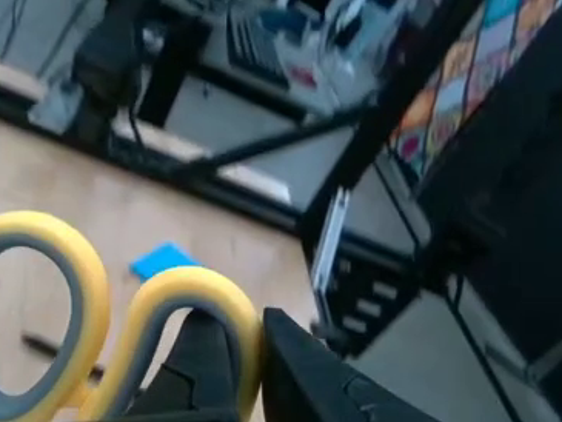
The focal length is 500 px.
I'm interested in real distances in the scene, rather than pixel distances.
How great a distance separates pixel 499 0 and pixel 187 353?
14.602 ft

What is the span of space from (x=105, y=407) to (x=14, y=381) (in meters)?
0.329

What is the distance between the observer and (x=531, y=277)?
2.831 meters

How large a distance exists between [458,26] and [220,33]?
624 millimetres

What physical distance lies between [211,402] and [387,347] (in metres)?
2.312

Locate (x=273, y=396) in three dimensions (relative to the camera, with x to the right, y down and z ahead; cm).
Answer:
(-0.2, 3.2, 8.4)

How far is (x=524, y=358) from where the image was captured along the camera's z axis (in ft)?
8.837

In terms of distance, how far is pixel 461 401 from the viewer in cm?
221.0

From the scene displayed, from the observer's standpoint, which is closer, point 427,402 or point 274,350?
point 274,350

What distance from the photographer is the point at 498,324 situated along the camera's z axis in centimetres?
292.1

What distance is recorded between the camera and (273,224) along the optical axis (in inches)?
30.60

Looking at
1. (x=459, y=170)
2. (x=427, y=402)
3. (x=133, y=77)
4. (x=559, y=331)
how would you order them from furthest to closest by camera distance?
1. (x=459, y=170)
2. (x=559, y=331)
3. (x=427, y=402)
4. (x=133, y=77)

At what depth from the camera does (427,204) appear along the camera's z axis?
3.826 m

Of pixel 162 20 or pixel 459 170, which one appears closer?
pixel 162 20

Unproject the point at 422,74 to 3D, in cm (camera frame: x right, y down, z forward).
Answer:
(17.4, -17.1, 67.2)

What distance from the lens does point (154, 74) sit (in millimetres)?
1140

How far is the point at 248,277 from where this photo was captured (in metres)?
0.638
